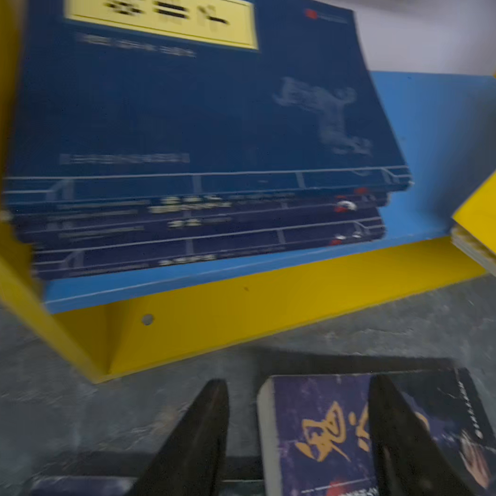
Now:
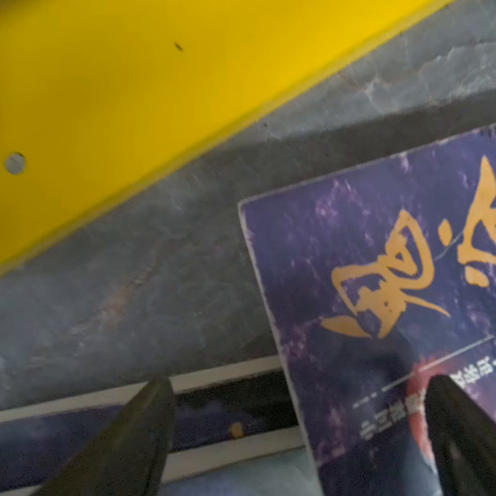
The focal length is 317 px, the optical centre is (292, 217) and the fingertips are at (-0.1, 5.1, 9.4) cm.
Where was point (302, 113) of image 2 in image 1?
[295, 338]
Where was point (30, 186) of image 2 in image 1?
[149, 334]
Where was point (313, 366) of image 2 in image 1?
[289, 463]
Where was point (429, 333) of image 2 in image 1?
[340, 467]
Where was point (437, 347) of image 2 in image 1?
[342, 476]
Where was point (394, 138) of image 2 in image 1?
[336, 365]
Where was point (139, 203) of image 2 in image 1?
[199, 360]
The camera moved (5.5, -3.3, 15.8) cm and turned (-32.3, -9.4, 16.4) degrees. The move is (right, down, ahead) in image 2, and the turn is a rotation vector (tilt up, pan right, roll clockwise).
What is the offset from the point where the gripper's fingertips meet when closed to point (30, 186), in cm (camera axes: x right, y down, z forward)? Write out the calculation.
Match in image 1: (149, 334)
Lens distortion: small
Without the rotation = (149, 334) rotated by (32.3, 9.4, -16.4) degrees = (225, 175)
Shift in x = 225 - 30 = 195 px
Pixels from centre = 225 - 292 = -67 px
Depth = (focal length * move right - pixels from centre * move ahead) / shift = (317 * 5.5 - (-67) * 15.8) / 195 = (1743.5 - (-1058.6)) / 195 = 2802.1 / 195 = 14.4 cm
Right of the camera = (x - centre x) * depth / focal length = (30 - 292) * 14.4 / 317 = -11.9 cm
Down from the camera = (y - centre y) * depth / focal length = (186 - 217) * 14.4 / 317 = -1.4 cm
Offset = (right, down, depth) - fingertips = (-11.9, -1.4, 14.4) - (-0.1, 5.1, 9.4) = (-11.8, -6.5, 5.0) cm
If I closed now, would that point be between the fingertips? no
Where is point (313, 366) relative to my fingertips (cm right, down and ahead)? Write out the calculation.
Match in image 1: (289, 463)
Lens distortion: small, but non-square pixels can throw off triangulation
Depth: about 9.8 cm
Right of the camera: about 0.7 cm
Down from the camera: about 4.3 cm
Offset = (right, down, depth) - fingertips = (0.7, 4.3, 9.8) - (-0.1, 5.1, 9.4) = (0.8, -0.8, 0.4) cm
If I closed now, would that point be between the fingertips? maybe
